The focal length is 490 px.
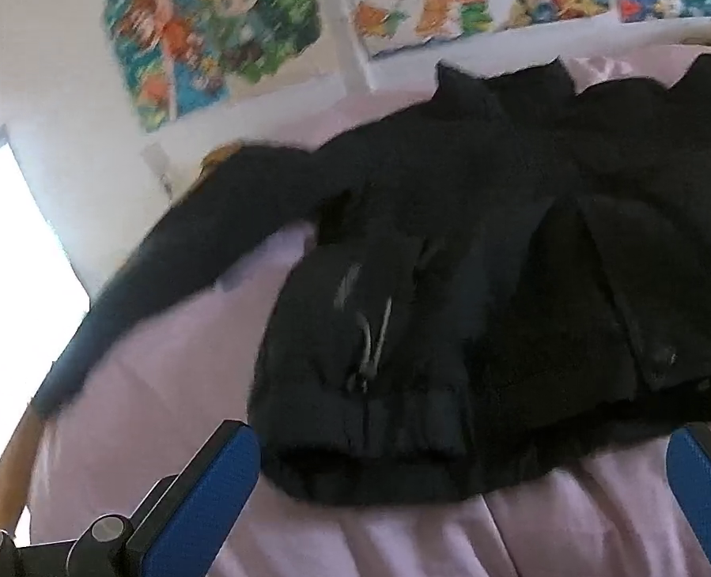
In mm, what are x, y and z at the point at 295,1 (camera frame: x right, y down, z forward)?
(-144, -556, 831)

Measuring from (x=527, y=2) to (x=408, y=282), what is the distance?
813mm

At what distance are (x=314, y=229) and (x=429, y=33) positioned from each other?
58.6cm

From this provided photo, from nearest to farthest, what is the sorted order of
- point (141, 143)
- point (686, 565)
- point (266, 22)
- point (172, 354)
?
point (686, 565), point (172, 354), point (266, 22), point (141, 143)

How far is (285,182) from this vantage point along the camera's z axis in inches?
18.84

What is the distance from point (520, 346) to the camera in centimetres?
23.4

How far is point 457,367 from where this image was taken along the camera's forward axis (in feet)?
0.772

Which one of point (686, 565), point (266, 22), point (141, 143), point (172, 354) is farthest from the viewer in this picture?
point (141, 143)

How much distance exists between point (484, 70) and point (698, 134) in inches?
21.11

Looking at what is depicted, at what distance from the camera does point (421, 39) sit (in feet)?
2.778

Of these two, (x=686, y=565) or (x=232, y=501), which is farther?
(x=686, y=565)

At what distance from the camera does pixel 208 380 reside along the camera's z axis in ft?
1.065

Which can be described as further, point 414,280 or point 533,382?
point 414,280

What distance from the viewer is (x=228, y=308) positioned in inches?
15.12

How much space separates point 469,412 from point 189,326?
0.248 m

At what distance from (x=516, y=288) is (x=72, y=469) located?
34.2cm

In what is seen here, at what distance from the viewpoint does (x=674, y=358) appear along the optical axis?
18.1 cm

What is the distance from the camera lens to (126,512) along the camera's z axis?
0.875ft

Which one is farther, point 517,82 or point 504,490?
point 517,82

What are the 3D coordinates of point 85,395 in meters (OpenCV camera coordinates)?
(-0.231, 0.087, 0.355)

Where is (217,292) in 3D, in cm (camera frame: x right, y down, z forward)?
(-12.0, 0.3, 40.9)

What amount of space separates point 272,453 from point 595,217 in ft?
0.724

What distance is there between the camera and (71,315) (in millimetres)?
1369
